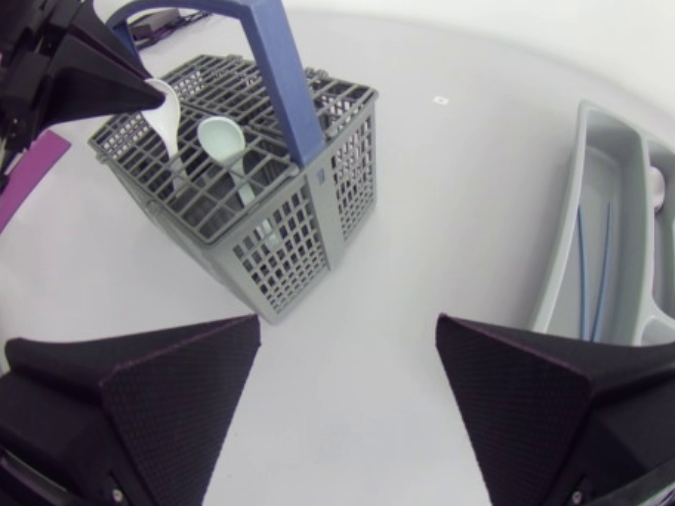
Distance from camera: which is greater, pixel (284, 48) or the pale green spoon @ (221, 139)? the pale green spoon @ (221, 139)
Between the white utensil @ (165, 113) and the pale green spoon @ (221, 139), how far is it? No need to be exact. approx. 4 cm
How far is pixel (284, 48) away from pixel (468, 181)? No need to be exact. approx. 24 cm
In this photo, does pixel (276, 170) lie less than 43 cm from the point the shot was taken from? yes
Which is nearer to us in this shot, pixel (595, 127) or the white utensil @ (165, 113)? the white utensil @ (165, 113)
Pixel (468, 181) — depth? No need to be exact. approx. 31 cm
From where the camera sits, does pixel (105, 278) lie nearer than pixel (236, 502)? no
